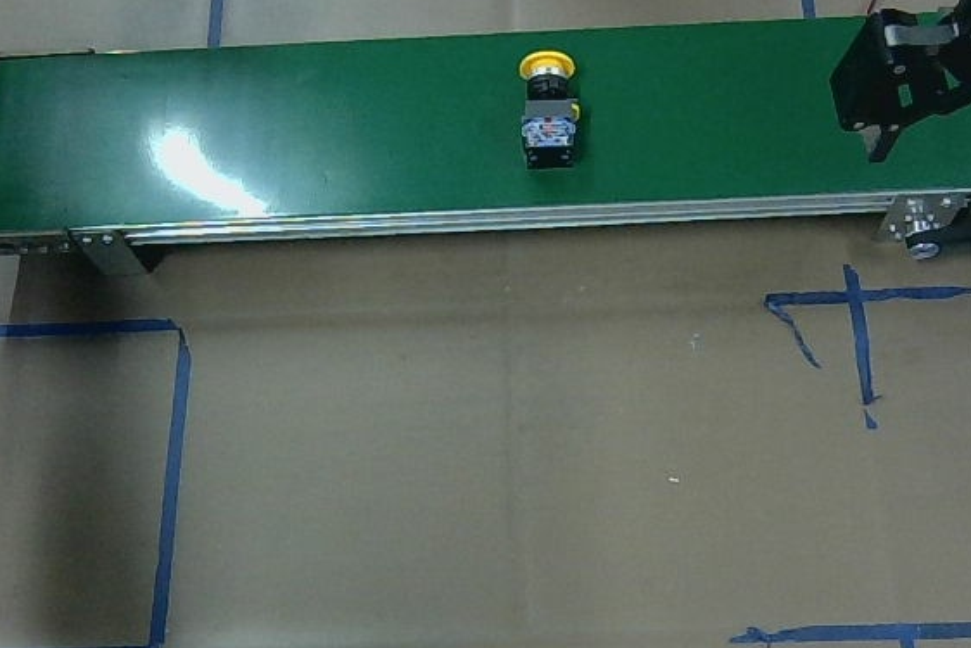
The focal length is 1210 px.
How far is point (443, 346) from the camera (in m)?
0.876
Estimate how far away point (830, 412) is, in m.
0.838
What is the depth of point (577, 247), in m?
0.906
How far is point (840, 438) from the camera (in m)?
0.832
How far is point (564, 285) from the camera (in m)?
0.893
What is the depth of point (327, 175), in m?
0.863
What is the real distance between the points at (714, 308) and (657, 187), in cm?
10.3
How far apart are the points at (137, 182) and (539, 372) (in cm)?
32.0
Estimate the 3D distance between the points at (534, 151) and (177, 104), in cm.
27.3
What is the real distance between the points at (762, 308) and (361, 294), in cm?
29.4
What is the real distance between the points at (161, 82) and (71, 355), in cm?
21.4
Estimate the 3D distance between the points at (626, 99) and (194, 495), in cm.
41.6
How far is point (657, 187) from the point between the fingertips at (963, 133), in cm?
26.1
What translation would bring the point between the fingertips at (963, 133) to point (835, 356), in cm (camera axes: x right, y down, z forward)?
0.8, 11.8, 25.4
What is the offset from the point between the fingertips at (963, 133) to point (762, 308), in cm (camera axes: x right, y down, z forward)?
-4.0, 8.3, 26.7
